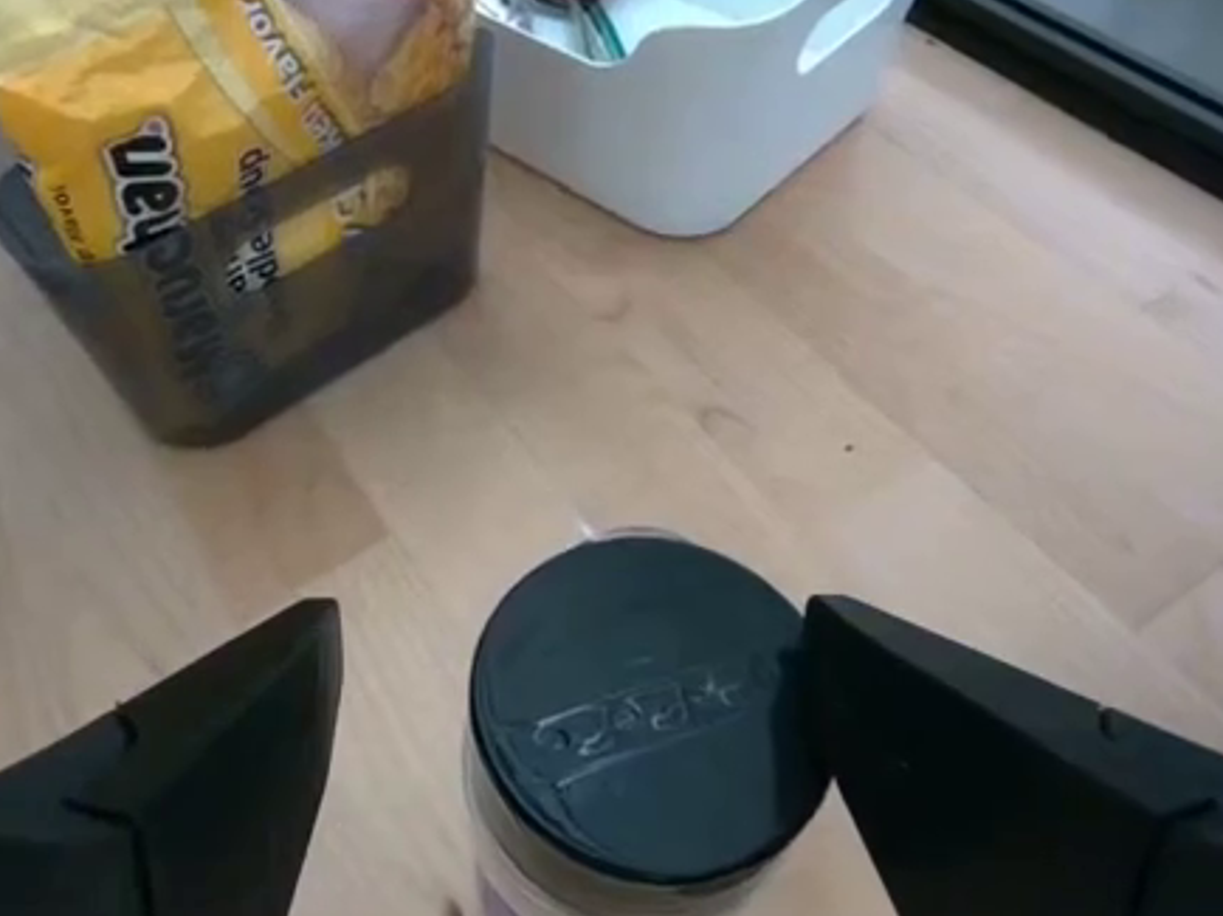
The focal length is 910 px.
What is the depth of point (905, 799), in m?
0.085
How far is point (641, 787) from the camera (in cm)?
9.6
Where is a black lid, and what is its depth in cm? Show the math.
Location: (635, 680)
Opposite edges: (612, 543), (673, 884)
Apparent size = √((673 − 612)² + (884 − 543)²) = 346 px
Real size ≈ 4.0 cm
Depth = focal length × real size / apparent size = 910 × 4.0 / 346 = 10.5 cm
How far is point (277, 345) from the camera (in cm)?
25.5
